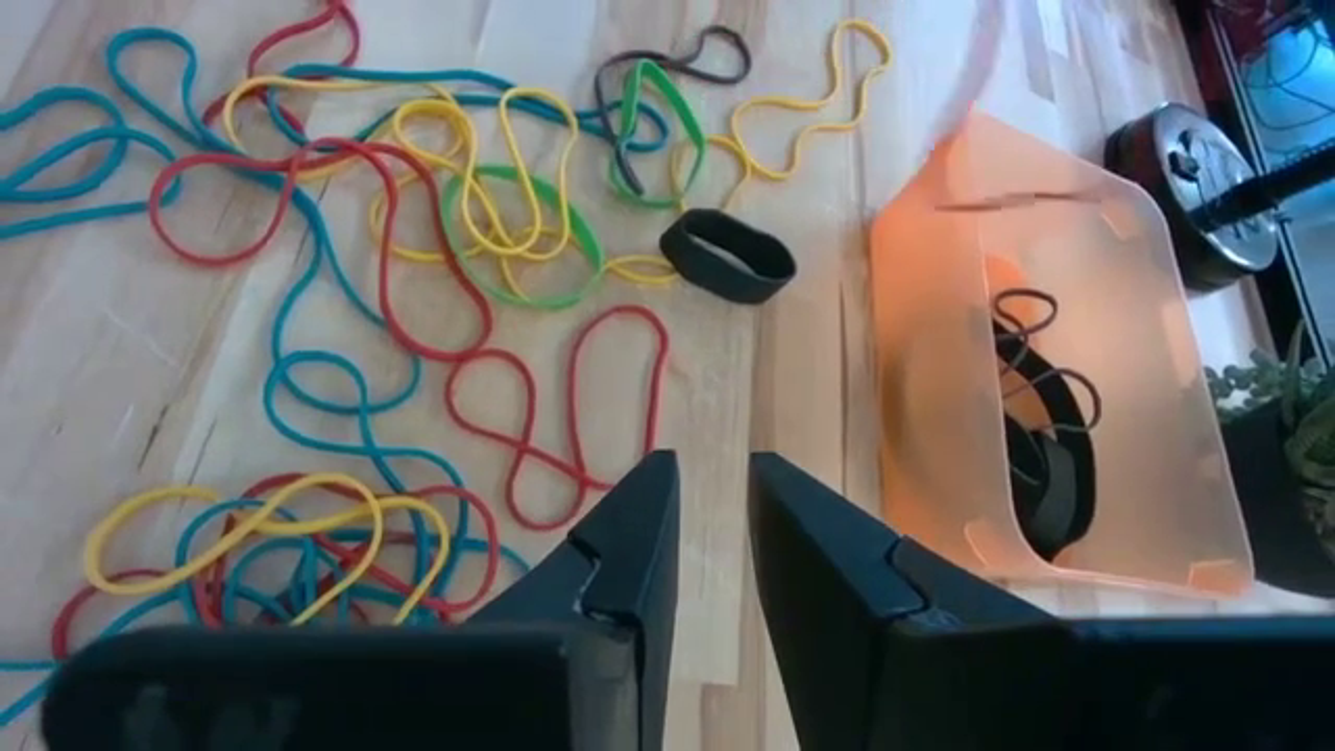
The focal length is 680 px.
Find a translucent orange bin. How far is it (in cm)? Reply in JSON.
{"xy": [1077, 249], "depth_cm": 33.9}
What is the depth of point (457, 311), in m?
0.229
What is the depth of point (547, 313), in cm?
24.3
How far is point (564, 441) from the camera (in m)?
0.230
